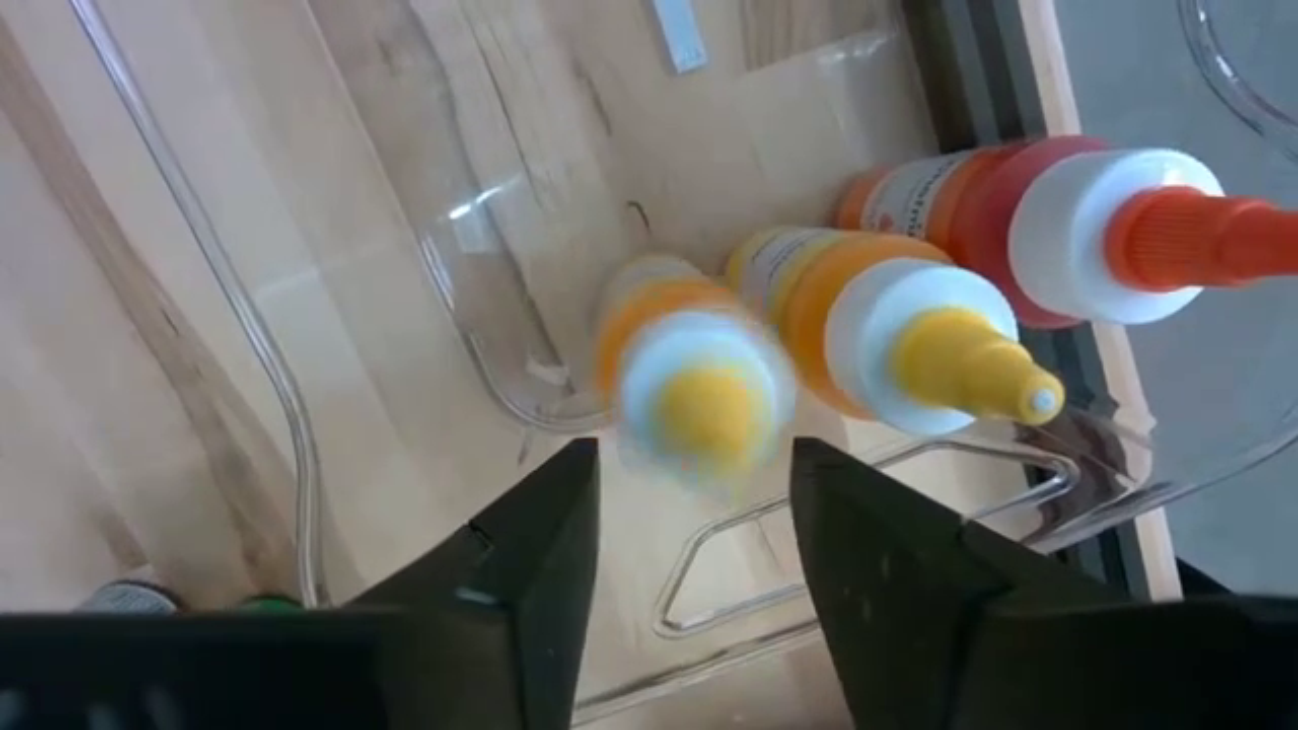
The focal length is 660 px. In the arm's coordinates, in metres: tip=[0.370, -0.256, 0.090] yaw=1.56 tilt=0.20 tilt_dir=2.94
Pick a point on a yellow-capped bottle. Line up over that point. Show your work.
Yellow-capped bottle: pixel (686, 386)
Going straight down, the gripper lands at: (709, 476)
Error right in the image ≈ -0.005 m
Error up in the image ≈ 0.017 m
Image right, in the arm's axes = (cos(yaw), sin(yaw)) = (cos(1.56), sin(1.56)) = (0.011, 1.000)
Image up, in the arm's axes = (-sin(yaw), cos(yaw)) = (-1.000, 0.011)
Move = error right * image right + error up * image up = -0.005 * (0.011, 1.000) + 0.017 * (-1.000, 0.011) = (-0.017, -0.005) m
New position = tip + move = (0.370, -0.256) + (-0.017, -0.005) = (0.353, -0.261) m
Length of the move = sqrt((-0.017)^2 + (-0.005)^2) = 0.018 m
Already lined up (within 0.02 m)? 0.018 < 0.02, so yes
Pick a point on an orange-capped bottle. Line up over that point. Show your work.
Orange-capped bottle: pixel (1055, 213)
Going straight down, the gripper lands at: (709, 476)
Error right in the image ≈ 0.054 m
Error up in the image ≈ 0.043 m
Image right, in the arm's axes = (cos(yaw), sin(yaw)) = (cos(1.56), sin(1.56)) = (0.011, 1.000)
Image up, in the arm's axes = (-sin(yaw), cos(yaw)) = (-1.000, 0.011)
Move = error right * image right + error up * image up = 0.054 * (0.011, 1.000) + 0.043 * (-1.000, 0.011) = (-0.042, 0.054) m
New position = tip + move = (0.370, -0.256) + (-0.042, 0.054) = (0.328, -0.202) m
Length of the move = sqrt((-0.042)^2 + 0.054^2) = 0.068 m
Already lined up (within 0.02 m)? 0.068 >= 0.02, so no
